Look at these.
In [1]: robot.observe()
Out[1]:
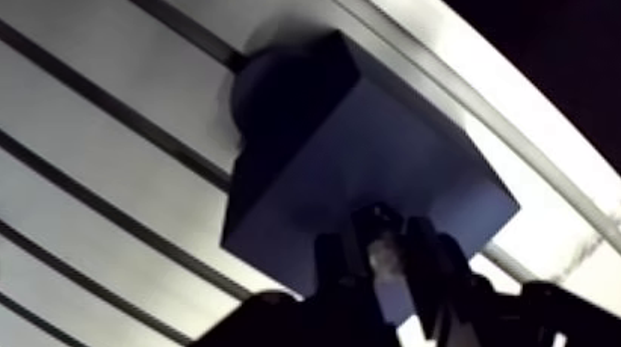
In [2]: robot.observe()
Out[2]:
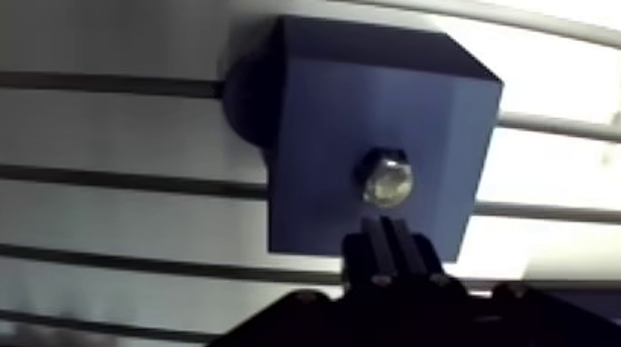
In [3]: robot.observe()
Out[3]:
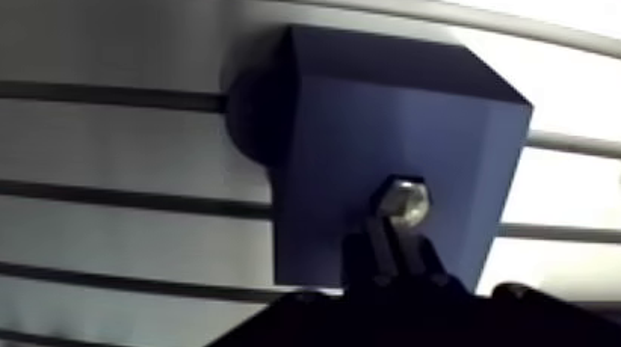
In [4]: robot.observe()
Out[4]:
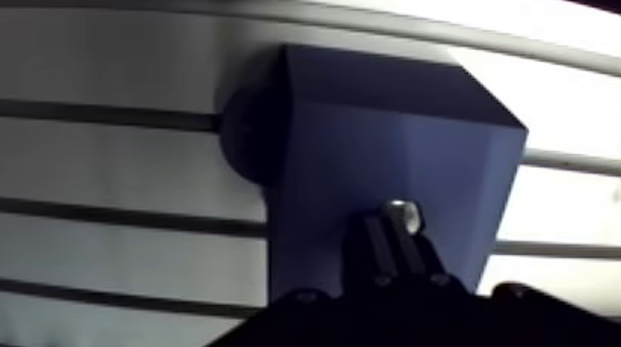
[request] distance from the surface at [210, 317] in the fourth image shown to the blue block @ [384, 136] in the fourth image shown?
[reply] 16.0 cm
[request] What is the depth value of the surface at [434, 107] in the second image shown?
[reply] 19.0 cm
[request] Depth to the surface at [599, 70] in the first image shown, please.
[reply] 101.2 cm
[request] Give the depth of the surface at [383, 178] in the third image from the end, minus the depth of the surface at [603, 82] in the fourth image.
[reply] -4.9 cm
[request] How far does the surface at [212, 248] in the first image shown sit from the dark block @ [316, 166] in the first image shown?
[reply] 12.2 cm
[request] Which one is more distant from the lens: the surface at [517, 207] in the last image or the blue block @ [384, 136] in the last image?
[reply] The surface at [517, 207] in the last image
